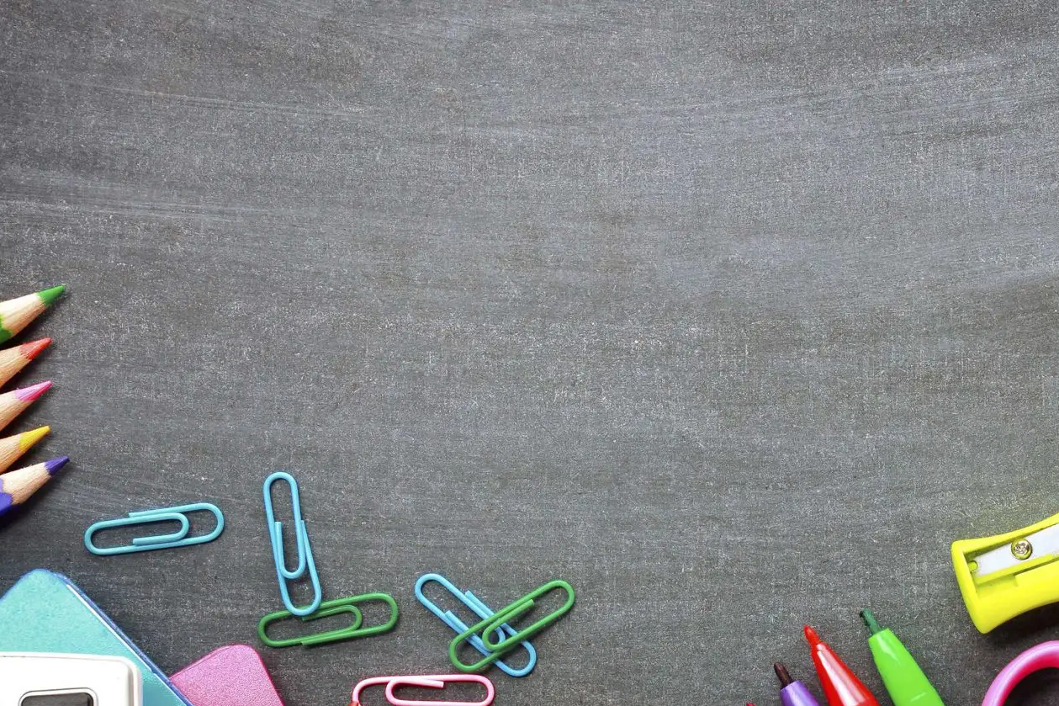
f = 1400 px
The blue paper clip seen at (x=299, y=549) less wide than 2 cm? Answer: Yes
The green paper clip seen at (x=330, y=612) less wide than 2 cm? Answer: Yes
How long is the blue paper clip seen at (x=299, y=549) from one end to the other, in centimeters? Tell me briefly. Answer: About 3.0 cm.
What would a ruler say the green paper clip seen at (x=330, y=612) is, lengthwise, in centimeters? Tell me briefly. Answer: around 2.9 cm
Estimate how far from the lens the green paper clip seen at (x=330, y=612) is. I need it in centimeters. Tell me briefly. Answer: Estimated at 28.8 cm.
